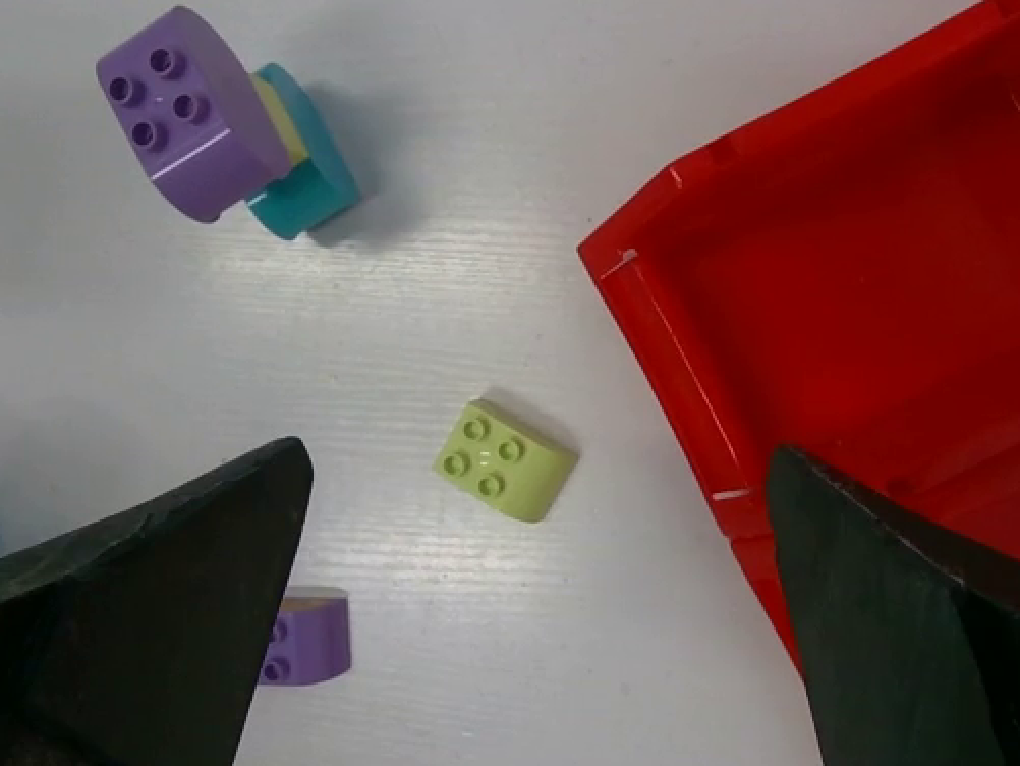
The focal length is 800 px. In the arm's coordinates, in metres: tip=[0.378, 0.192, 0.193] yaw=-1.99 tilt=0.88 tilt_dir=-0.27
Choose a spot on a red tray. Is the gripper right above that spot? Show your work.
Red tray: pixel (923, 276)
Going straight down, the gripper lands at: (630, 407)
Gap right in the picture ≈ 0.110 m
Gap up in the picture ≈ 0.050 m
Picture right, in the arm's axes = (cos(yaw), sin(yaw)) = (cos(-1.99), sin(-1.99)) = (-0.407, -0.913)
Picture up, in the arm's axes = (-sin(yaw), cos(yaw)) = (0.913, -0.407)
Move = gap right * picture right + gap up * picture up = 0.110 * (-0.407, -0.913) + 0.050 * (0.913, -0.407) = (0.001, -0.121) m
Target = tip + move = (0.378, 0.192) + (0.001, -0.121) = (0.379, 0.071) m
Length of the move = sqrt(0.001^2 + (-0.121)^2) = 0.121 m
Lined up (within 0.02 m)? 0.121 >= 0.02, so no
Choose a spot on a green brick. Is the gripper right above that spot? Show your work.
Green brick: pixel (497, 459)
Going straight down, the gripper lands at: (630, 407)
Gap right in the picture ≈ -0.050 m
Gap up in the picture ≈ -0.020 m
Picture right, in the arm's axes = (cos(yaw), sin(yaw)) = (cos(-1.99), sin(-1.99)) = (-0.407, -0.913)
Picture up, in the arm's axes = (-sin(yaw), cos(yaw)) = (0.913, -0.407)
Move = gap right * picture right + gap up * picture up = -0.050 * (-0.407, -0.913) + (-0.020) * (0.913, -0.407) = (0.002, 0.054) m
Target = tip + move = (0.378, 0.192) + (0.002, 0.054) = (0.380, 0.246) m
Length of the move = sqrt(0.002^2 + 0.054^2) = 0.054 m
Lined up (within 0.02 m)? 0.054 >= 0.02, so no
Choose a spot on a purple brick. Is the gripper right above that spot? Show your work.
Purple brick: pixel (182, 92)
Going straight down, the gripper lands at: (630, 407)
Gap right in the picture ≈ -0.124 m
Gap up in the picture ≈ 0.099 m
Picture right, in the arm's axes = (cos(yaw), sin(yaw)) = (cos(-1.99), sin(-1.99)) = (-0.407, -0.913)
Picture up, in the arm's axes = (-sin(yaw), cos(yaw)) = (0.913, -0.407)
Move = gap right * picture right + gap up * picture up = -0.124 * (-0.407, -0.913) + 0.099 * (0.913, -0.407) = (0.141, 0.073) m
Target = tip + move = (0.378, 0.192) + (0.141, 0.073) = (0.519, 0.265) m
Length of the move = sqrt(0.141^2 + 0.073^2) = 0.159 m
Lined up (within 0.02 m)? 0.159 >= 0.02, so no
